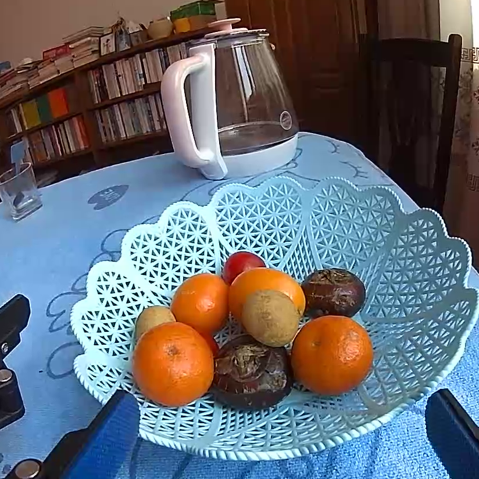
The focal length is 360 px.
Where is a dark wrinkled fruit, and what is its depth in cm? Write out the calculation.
Pixel: (252, 373)
Edge pixels: (240, 408), (263, 344)
Size in the image = √((263 − 240)² + (408 − 344)²) = 68 px
Actual size ≈ 3.4 cm
Depth = focal length × actual size / size in the image = 360 × 3.4 / 68 = 18.0 cm
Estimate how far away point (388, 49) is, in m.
0.987
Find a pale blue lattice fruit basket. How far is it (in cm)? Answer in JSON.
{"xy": [420, 310], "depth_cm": 18.7}
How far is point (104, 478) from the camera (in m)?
0.081
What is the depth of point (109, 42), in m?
1.449
